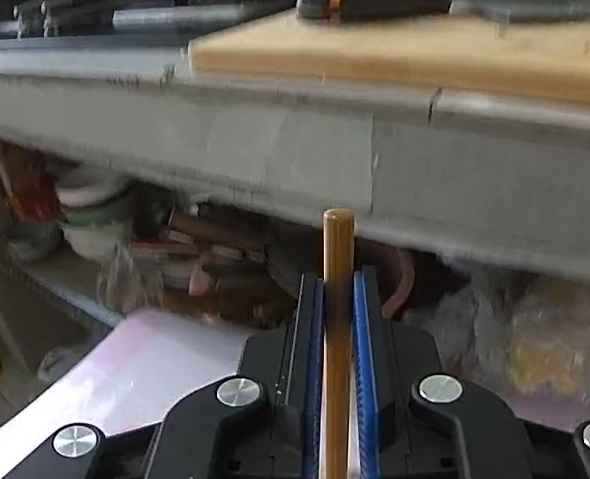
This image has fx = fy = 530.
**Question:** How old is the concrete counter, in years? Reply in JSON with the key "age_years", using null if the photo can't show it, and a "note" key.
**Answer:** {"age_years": null, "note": "The photo can't show how old it is."}

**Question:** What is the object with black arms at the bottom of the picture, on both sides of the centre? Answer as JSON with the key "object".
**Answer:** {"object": "gripper"}

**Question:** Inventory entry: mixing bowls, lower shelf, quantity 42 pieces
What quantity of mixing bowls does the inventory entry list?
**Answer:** 42 pieces

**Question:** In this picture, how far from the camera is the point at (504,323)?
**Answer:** It's roughly 0.534 m from the lens.

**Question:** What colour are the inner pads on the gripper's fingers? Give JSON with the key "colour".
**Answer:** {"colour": "blue"}

